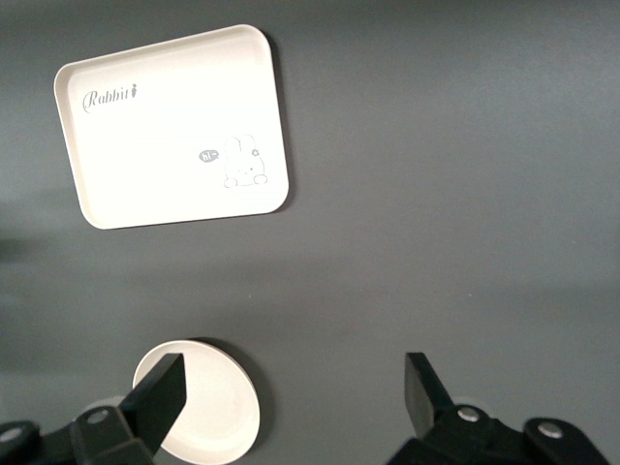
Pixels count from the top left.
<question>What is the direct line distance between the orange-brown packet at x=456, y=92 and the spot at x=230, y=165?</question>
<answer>Not found</answer>
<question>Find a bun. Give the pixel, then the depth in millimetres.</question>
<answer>Can't see any bun</answer>
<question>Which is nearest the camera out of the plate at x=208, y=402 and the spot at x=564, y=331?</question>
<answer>The spot at x=564, y=331</answer>
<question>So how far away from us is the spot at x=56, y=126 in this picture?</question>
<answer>520 mm</answer>
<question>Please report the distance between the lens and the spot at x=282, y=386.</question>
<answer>526 mm</answer>
